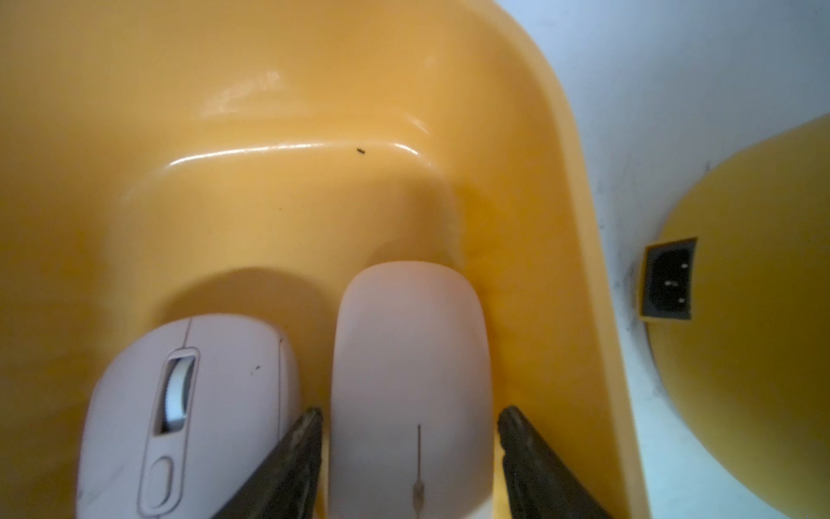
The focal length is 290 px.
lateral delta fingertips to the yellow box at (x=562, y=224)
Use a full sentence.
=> The sideways correction needed to align the end effector with the yellow box at (x=562, y=224) is 3.8 cm right.
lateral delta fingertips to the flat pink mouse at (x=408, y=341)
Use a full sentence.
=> The sideways correction needed to align the end effector with the flat pink mouse at (x=408, y=341) is 0.2 cm left.
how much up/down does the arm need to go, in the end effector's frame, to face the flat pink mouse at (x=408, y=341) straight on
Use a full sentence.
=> The gripper's vertical error to the flat pink mouse at (x=408, y=341), expressed in its own frame, is 1.9 cm up.
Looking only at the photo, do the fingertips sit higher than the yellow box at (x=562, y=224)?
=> No.
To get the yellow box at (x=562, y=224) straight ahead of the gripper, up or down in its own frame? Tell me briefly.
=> Move up.
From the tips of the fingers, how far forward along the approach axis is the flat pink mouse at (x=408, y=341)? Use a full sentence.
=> Measured along the approach axis, the fingertips are short of the flat pink mouse at (x=408, y=341) by 1.4 cm.
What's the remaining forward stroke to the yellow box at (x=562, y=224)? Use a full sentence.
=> Only counting the approach direction, the yellow box at (x=562, y=224) is forward of the fingertip plane by 0.8 cm.
